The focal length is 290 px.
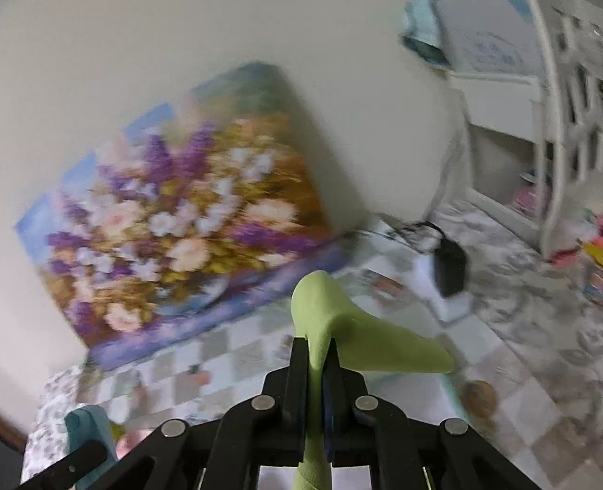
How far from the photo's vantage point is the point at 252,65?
40.1 cm

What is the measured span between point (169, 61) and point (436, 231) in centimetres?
57.7

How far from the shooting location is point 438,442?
5.6 cm

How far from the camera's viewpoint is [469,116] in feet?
1.564

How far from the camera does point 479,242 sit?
45.0 cm

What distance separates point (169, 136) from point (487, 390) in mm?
575

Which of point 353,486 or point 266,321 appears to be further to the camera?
point 266,321

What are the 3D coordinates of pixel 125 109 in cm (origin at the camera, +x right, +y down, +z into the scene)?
(-30.2, -24.0, 39.3)

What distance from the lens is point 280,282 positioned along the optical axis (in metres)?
0.514

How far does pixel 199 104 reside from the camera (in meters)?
0.407

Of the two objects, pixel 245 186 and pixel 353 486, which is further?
pixel 245 186

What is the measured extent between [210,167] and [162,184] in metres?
0.086

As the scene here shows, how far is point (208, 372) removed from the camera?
42.9cm

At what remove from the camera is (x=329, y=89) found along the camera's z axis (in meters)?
0.467

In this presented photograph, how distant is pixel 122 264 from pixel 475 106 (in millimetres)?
730

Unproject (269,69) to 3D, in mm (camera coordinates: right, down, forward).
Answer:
(-56, -300, 428)

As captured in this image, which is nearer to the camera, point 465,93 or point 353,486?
point 353,486
